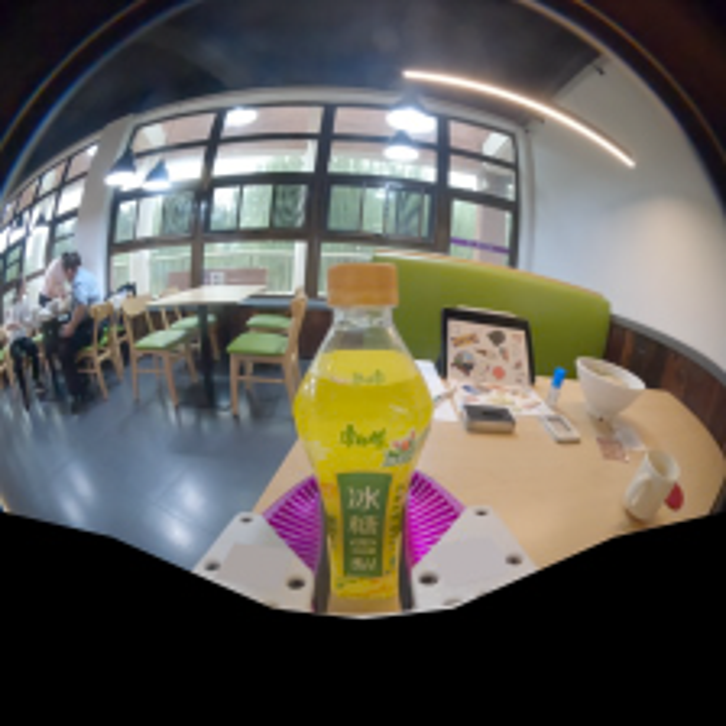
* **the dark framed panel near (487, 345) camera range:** 646 mm
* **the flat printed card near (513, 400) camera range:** 529 mm
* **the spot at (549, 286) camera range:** 1112 mm
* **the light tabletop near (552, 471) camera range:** 308 mm
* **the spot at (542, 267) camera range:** 2428 mm
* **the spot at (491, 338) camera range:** 652 mm
